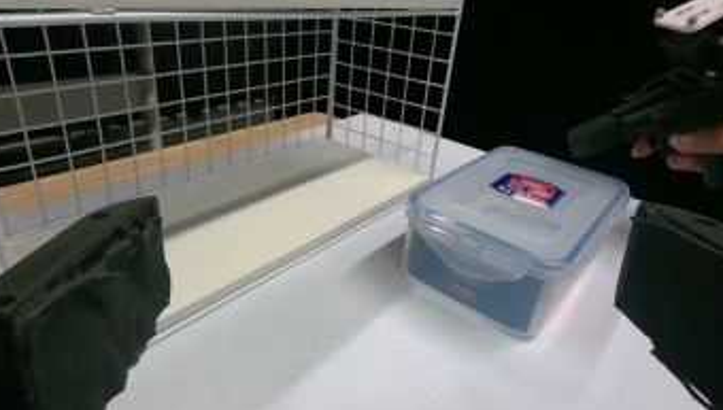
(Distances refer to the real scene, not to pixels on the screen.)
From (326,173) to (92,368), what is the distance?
438mm

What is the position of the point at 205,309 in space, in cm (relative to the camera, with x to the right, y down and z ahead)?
(-10.6, 7.0, 30.9)

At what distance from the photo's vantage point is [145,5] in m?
0.205

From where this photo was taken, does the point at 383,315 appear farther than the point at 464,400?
Yes

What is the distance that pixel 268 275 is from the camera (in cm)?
35.0

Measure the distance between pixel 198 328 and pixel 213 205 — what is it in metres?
0.145

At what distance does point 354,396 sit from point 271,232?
0.163m

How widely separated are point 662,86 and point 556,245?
214 millimetres

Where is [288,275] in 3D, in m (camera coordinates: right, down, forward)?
(-0.057, 0.054, 0.357)

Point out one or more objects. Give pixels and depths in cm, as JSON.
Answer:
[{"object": "flat shelf", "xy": [186, 3], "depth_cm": 22.1}]

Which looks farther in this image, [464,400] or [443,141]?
[443,141]

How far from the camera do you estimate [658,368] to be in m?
0.307

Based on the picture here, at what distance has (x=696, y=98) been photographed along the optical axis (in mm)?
364

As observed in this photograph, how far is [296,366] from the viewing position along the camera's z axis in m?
0.277

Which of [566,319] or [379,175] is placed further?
[379,175]

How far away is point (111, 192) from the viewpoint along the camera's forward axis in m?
0.427

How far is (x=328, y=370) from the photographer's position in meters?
0.278

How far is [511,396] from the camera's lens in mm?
275
